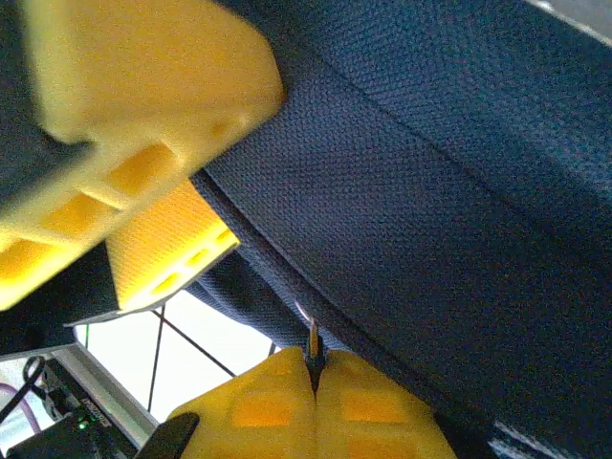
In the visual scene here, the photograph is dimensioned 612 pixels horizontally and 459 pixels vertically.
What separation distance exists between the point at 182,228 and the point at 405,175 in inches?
2.45

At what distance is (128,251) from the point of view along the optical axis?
4.06 inches

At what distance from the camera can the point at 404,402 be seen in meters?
0.067

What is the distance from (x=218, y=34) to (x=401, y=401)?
70mm

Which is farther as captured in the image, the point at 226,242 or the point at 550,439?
the point at 226,242

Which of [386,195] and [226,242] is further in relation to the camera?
[226,242]

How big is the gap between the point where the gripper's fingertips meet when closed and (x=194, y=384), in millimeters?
218

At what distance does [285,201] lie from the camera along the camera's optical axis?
77mm

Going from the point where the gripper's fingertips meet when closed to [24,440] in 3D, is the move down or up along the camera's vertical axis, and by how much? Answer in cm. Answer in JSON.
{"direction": "down", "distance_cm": 15.4}

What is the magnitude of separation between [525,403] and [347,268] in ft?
0.127

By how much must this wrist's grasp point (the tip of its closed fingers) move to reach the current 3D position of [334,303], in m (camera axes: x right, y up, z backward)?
(0.004, 0.020, 0.017)

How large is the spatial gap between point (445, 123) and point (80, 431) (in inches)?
17.01

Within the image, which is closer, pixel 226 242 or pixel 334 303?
pixel 334 303

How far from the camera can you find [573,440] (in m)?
0.063

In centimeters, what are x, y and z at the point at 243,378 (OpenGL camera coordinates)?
(-1.3, -2.9, -7.6)

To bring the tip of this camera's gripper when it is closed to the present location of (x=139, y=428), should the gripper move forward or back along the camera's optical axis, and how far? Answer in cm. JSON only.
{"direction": "forward", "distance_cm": 25.2}

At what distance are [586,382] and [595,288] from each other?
16mm

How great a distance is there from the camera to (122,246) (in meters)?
0.103

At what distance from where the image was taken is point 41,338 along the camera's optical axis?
0.318ft

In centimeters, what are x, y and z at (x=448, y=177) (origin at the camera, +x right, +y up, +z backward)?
(2.5, 1.0, -6.7)

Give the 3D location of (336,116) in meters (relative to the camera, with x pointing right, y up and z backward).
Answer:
(0.006, 0.024, -0.076)

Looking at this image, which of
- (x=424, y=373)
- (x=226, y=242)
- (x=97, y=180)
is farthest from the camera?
(x=226, y=242)

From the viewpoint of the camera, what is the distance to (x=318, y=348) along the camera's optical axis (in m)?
0.082

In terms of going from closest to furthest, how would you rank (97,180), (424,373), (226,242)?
(97,180)
(424,373)
(226,242)

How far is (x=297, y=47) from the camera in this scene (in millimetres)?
79

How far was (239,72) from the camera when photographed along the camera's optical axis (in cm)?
6.4

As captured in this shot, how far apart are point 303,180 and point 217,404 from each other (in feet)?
0.146
